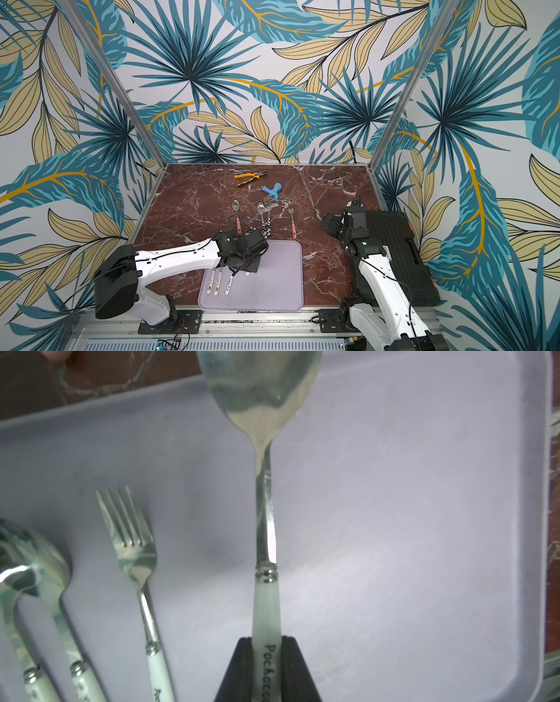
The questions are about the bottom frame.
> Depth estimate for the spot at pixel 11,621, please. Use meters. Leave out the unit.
0.125
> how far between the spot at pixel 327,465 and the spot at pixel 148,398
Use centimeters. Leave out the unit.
10.9
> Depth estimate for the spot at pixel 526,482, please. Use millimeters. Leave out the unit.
161
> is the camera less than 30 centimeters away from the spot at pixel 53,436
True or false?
true
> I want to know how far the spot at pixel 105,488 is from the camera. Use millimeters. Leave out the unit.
123
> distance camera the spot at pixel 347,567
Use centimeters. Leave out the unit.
15.7
